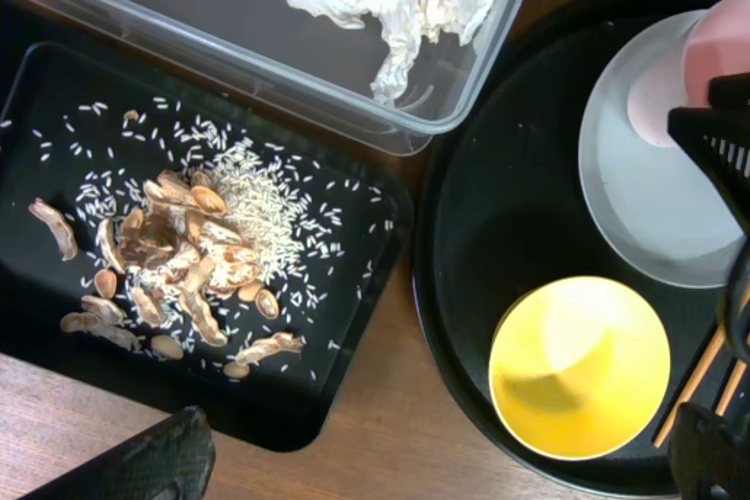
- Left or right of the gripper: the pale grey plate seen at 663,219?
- right
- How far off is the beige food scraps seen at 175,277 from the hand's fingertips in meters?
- around 0.27 m
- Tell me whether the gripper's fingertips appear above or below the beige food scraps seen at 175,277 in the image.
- below
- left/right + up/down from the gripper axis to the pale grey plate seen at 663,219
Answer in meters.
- right 0.16 m, then down 0.05 m
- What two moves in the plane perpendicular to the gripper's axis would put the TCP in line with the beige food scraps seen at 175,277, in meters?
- left 0.17 m, then down 0.07 m
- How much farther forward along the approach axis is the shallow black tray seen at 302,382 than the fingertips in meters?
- around 0.19 m
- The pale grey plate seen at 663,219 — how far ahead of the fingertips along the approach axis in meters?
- around 0.25 m
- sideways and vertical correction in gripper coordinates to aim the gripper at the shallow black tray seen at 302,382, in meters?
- left 0.10 m, then down 0.14 m
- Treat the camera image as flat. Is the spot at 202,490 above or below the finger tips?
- below
